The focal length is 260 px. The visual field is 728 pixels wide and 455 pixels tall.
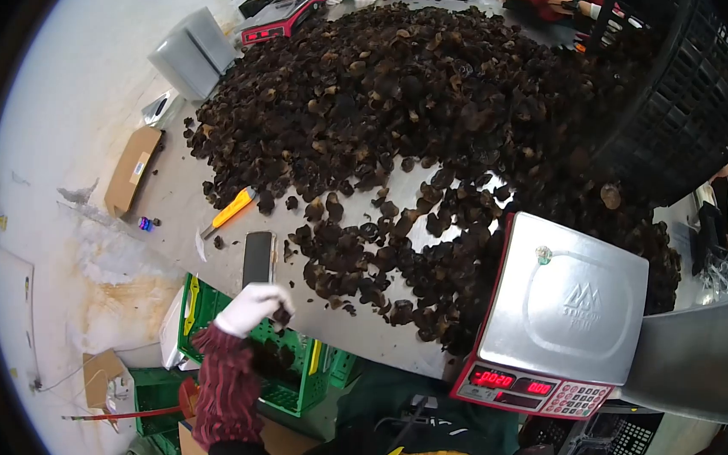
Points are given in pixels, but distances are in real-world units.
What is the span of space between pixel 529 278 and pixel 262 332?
3.072 ft

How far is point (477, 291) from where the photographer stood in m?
0.418

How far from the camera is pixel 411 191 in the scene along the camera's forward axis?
508mm

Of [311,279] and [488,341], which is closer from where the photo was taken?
[488,341]

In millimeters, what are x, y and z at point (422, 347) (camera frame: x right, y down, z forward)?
(99, 206, 410)

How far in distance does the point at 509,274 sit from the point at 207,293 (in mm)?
1110

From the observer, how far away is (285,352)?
0.873 m

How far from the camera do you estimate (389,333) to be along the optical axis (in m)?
0.430

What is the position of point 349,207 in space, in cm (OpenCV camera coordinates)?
(-3.1, -4.1, 53.5)

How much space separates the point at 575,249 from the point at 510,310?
14.5 cm

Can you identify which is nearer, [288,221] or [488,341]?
[488,341]

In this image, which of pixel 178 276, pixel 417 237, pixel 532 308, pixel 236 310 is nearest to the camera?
pixel 532 308

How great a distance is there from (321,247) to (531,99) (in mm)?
491

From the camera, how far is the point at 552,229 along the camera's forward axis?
316 millimetres

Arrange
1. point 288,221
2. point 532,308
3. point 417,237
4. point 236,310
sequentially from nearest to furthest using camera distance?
1. point 532,308
2. point 236,310
3. point 417,237
4. point 288,221

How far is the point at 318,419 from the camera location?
81.0 centimetres

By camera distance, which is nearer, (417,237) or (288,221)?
(417,237)

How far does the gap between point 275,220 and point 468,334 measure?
17.92 inches

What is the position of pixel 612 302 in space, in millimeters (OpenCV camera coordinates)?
(379, 115, 252)

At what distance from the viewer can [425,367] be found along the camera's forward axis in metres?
0.399

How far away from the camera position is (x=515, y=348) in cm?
28.0

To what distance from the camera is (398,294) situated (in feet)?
1.487

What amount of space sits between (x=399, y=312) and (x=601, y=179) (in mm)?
474
